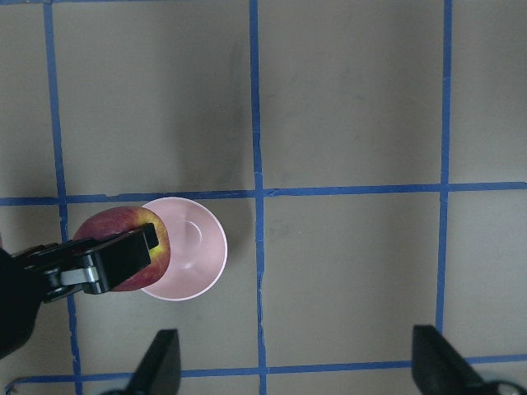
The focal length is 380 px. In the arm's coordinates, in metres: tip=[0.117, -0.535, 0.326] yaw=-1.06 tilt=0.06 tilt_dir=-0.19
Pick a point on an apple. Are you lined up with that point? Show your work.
Apple: at (123, 218)
Going straight down, the gripper lands at: (266, 229)
Error right in the picture ≈ -0.130 m
Error up in the picture ≈ 0.034 m
Picture right, in the arm's axes = (cos(yaw), sin(yaw)) = (cos(-1.06), sin(-1.06)) = (0.489, -0.872)
Picture up, in the arm's axes = (-sin(yaw), cos(yaw)) = (0.872, 0.489)
Move = error right × picture right + error up × picture up = -0.130 × (0.489, -0.872) + 0.034 × (0.872, 0.489) = (-0.034, 0.130) m
New position = tip + move = (0.117, -0.535) + (-0.034, 0.130) = (0.083, -0.405) m
Length of the move = √((-0.034)² + 0.130²) = 0.134 m
Lined up (within 0.02 m)? 0.134 ≥ 0.02, so no
